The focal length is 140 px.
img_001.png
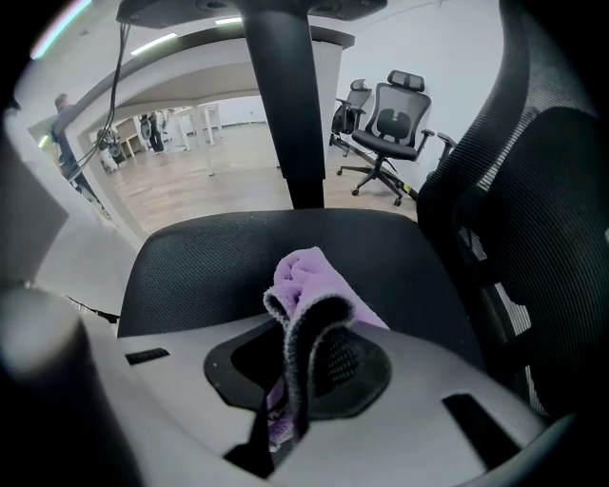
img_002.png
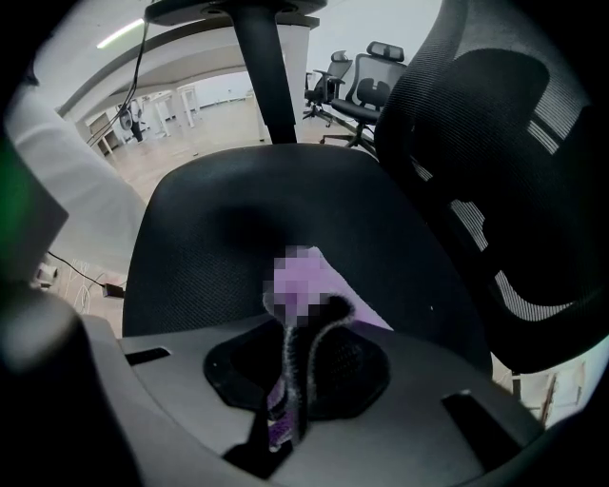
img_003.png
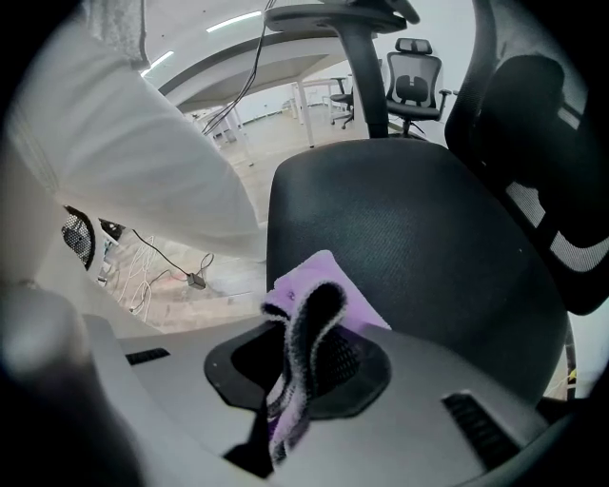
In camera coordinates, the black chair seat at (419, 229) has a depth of 13.9 centimeters.
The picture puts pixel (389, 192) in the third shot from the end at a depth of 125.0 centimeters.
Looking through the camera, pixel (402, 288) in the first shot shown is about 13.7 centimeters away.
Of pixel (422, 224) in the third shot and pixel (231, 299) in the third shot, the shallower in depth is pixel (422, 224) in the third shot.
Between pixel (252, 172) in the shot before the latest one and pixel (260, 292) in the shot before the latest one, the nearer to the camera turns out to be pixel (260, 292) in the shot before the latest one.
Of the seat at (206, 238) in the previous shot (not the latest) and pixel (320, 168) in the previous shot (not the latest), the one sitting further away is pixel (320, 168) in the previous shot (not the latest).
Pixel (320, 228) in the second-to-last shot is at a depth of 15.6 centimeters.
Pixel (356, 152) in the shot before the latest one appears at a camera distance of 25.2 centimeters.
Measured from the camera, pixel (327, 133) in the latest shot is 161.9 centimeters away.
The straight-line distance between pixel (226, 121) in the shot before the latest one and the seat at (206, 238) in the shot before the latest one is 273.7 centimeters.
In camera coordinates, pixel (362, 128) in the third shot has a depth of 42.4 centimeters.
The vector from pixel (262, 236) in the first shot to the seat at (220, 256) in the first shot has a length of 4.7 centimeters.
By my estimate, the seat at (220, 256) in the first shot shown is 13.1 centimeters from the camera.
